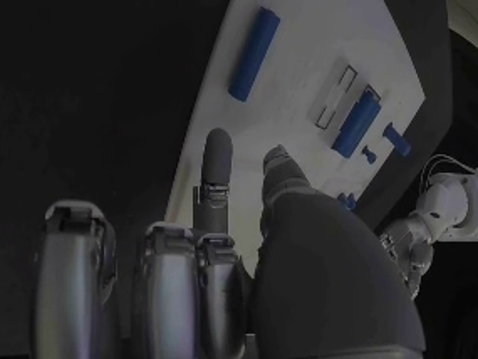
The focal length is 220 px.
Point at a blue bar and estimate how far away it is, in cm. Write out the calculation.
Location: (254, 51)
Edge pixels: (234, 96), (271, 12)
Size in pixels = sqrt((271 - 234)**2 + (96 - 12)**2) = 92 px
True size ~ 5.1 cm
Distance from the camera = focal length * true size / size in pixels = 220 * 5.1 / 92 = 12.2 cm
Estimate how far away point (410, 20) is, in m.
0.18
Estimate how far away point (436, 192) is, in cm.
34.3
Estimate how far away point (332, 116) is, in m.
0.21
